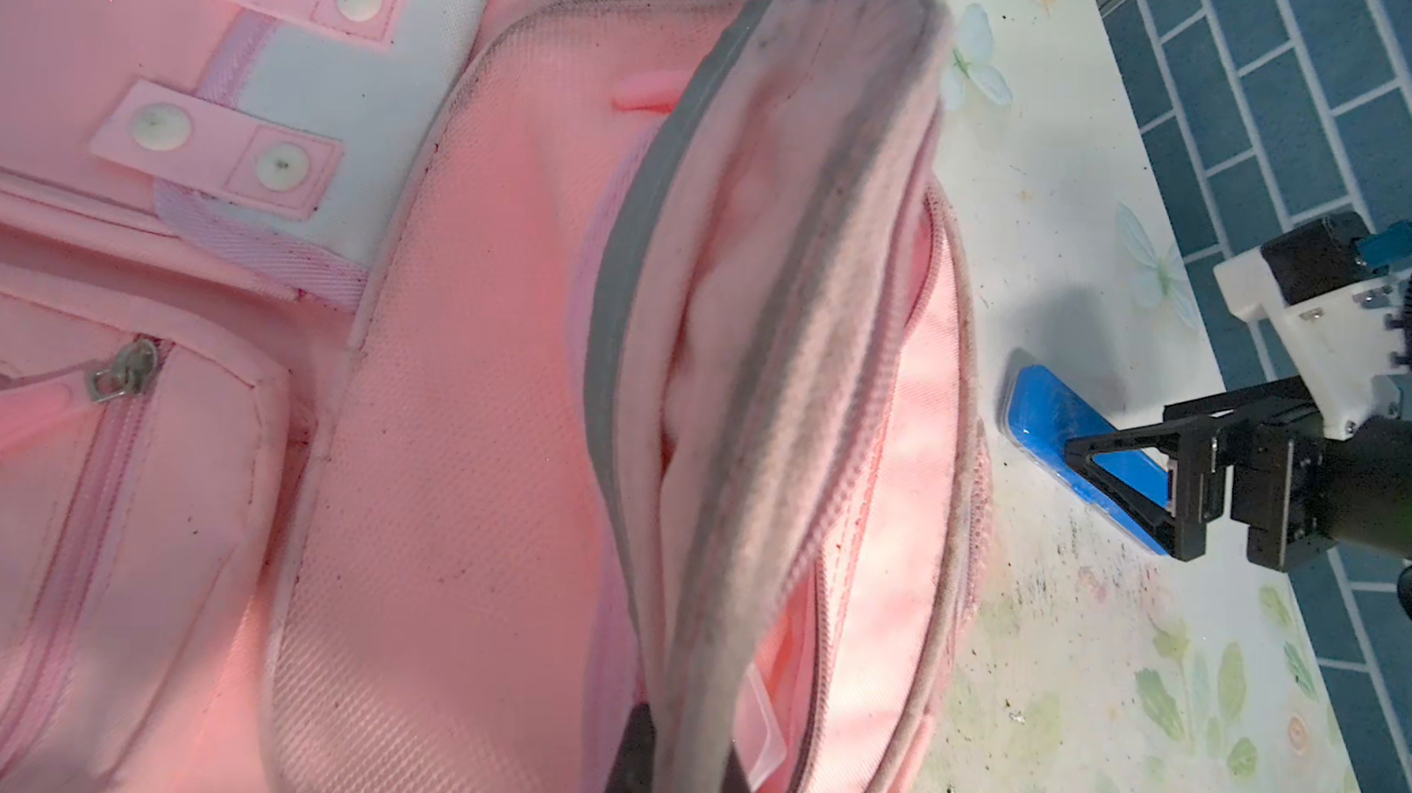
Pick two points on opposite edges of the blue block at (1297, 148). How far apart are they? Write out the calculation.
Actual size: about 11.6 cm
Edge pixels: (1265, 64), (1318, 204)
Size in pixels = sqrt((1318 - 1265)^2 + (204 - 64)^2) = 150 px
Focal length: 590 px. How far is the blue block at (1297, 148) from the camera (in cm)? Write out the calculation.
Depth = focal length * actual size / size in pixels = 590 * 11.6 / 150 = 45.6 cm
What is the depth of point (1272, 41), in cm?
48.1
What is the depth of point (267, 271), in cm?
18.4
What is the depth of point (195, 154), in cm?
18.7
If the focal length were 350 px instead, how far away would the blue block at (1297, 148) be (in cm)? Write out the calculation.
Depth = focal length * actual size / size in pixels = 350 * 11.6 / 150 = 27.1 cm
